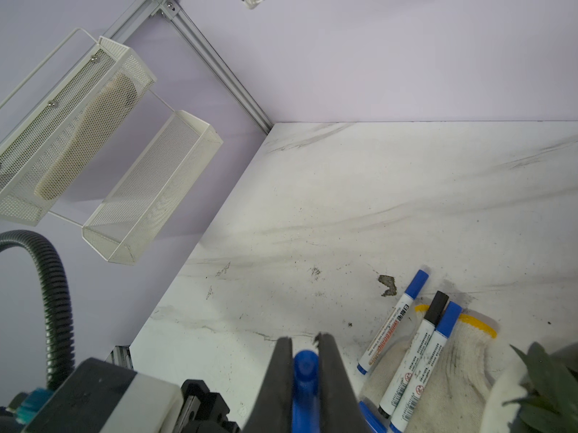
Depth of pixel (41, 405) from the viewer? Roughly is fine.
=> The camera is 4 inches from pixel (41, 405).
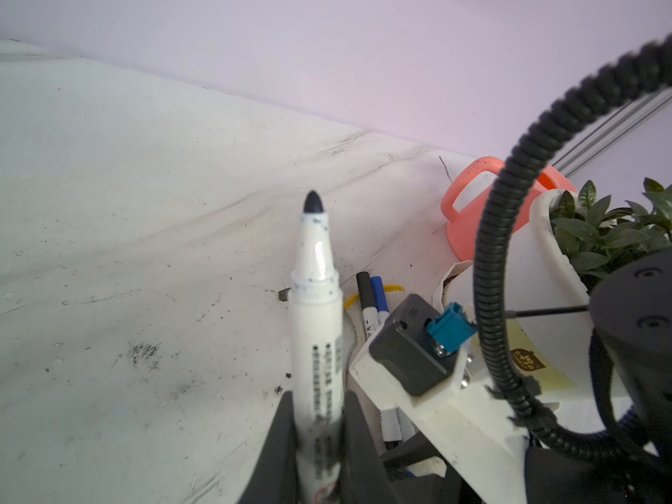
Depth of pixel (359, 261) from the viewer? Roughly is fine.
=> The camera is 12 inches from pixel (359, 261).
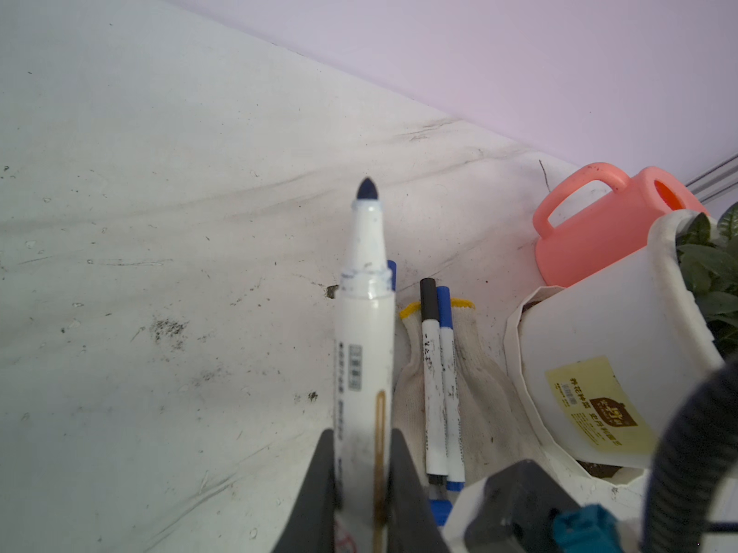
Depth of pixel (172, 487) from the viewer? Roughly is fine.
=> The camera is 6 inches from pixel (172, 487).
